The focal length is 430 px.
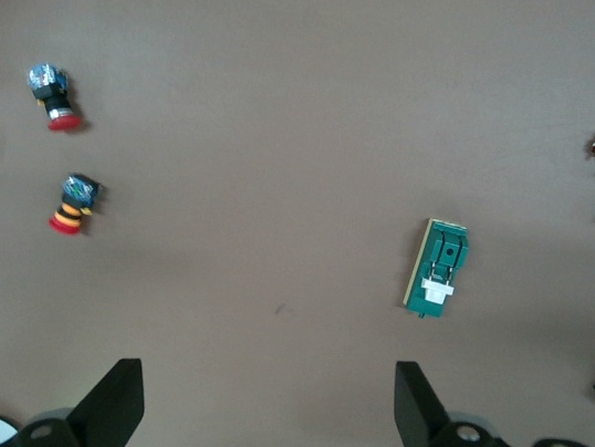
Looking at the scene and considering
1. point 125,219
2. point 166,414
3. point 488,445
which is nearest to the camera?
point 488,445

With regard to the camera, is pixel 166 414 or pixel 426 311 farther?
pixel 166 414

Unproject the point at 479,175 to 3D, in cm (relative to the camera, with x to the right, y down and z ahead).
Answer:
(23.4, -6.2, 55.0)

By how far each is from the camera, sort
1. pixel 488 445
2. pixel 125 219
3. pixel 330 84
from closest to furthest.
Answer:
pixel 488 445, pixel 330 84, pixel 125 219

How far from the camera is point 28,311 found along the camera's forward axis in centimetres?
60.2

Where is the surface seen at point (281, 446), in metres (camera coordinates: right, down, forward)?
(-0.023, 0.325, 0.622)

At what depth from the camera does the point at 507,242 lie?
1.849 ft

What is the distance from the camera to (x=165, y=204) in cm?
56.9

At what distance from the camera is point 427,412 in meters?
0.116

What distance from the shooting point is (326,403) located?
23.96 inches

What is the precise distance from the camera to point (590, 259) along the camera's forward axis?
1.848ft

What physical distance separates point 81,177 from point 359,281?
0.389 m

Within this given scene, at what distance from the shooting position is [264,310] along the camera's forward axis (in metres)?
0.589

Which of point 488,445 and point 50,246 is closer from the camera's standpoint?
point 488,445

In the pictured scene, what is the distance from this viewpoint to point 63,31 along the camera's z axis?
21.14 inches

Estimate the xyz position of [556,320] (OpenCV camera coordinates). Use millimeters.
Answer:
(352, 131, 578)

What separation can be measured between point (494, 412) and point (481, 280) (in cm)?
19.5

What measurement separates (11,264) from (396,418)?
0.620m

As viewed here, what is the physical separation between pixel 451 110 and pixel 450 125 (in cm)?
1.9

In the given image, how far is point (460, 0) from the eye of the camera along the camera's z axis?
51.6 centimetres

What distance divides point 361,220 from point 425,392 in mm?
444

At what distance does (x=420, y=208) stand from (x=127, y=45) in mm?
428

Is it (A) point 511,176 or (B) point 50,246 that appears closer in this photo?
(A) point 511,176
